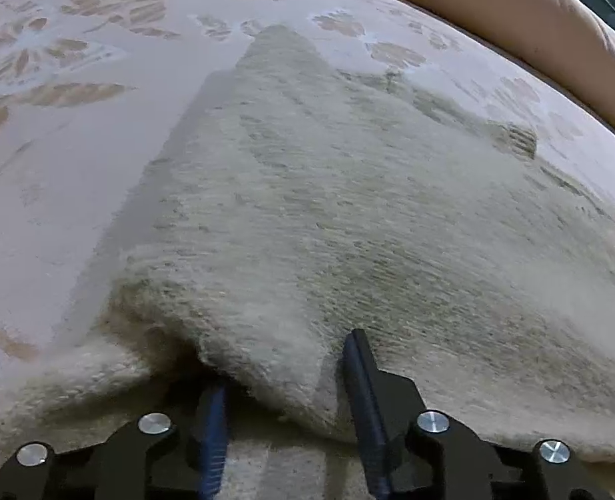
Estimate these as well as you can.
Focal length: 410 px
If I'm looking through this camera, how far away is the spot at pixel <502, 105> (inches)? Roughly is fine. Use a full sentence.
Measured from the camera, the spot at pixel <502, 105> is 14 inches away.

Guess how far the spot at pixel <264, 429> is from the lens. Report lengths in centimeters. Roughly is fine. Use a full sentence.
The camera is separated from the spot at pixel <264, 429> by 10 centimeters.

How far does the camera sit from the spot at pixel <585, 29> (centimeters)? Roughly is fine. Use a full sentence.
Along the camera's viewing axis, the spot at pixel <585, 29> is 53 centimeters out.

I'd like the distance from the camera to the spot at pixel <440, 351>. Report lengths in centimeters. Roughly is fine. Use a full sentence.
The camera is separated from the spot at pixel <440, 351> by 13 centimeters.

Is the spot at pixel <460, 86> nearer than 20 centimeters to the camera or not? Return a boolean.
False

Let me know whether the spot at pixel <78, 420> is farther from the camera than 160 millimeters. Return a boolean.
False

